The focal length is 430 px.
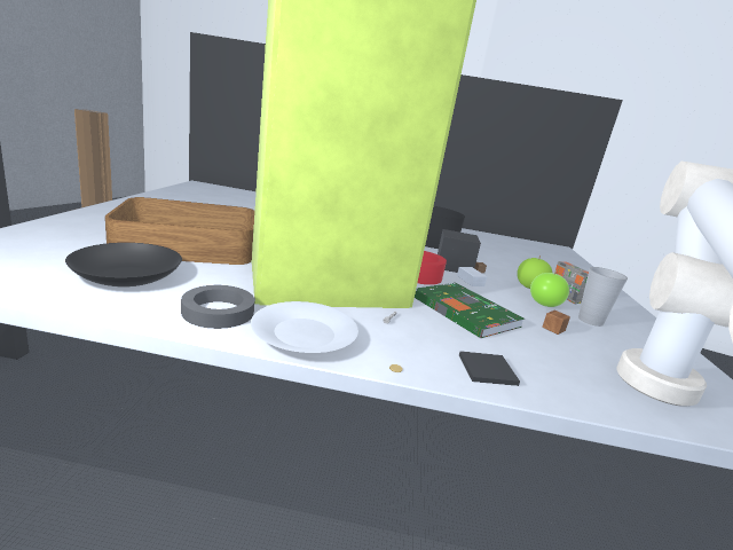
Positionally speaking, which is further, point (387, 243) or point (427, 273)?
point (427, 273)

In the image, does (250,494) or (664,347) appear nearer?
(664,347)

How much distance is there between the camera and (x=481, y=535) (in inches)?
46.95

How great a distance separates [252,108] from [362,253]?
3.401ft

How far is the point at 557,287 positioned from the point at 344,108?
58.3 cm

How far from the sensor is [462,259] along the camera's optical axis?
42.22 inches

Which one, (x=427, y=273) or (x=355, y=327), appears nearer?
(x=355, y=327)

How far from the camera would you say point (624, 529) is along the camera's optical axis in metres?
1.29

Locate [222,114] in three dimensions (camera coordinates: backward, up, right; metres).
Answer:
(-1.555, 0.584, -0.521)

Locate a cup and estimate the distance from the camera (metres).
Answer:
(600,295), 0.868 metres

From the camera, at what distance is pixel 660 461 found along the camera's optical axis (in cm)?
160.9

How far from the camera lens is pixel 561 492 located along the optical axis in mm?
1389

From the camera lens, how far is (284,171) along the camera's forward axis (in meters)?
0.67

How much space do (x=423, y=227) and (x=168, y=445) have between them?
3.561ft

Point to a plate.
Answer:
(304, 327)

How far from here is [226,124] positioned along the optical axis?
1.57m

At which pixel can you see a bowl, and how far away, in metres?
(124, 264), 0.806 metres

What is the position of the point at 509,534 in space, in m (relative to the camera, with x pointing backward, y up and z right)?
(-1.210, -0.732, 0.402)

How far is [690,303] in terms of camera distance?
0.61 meters

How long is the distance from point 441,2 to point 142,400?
1.49 m
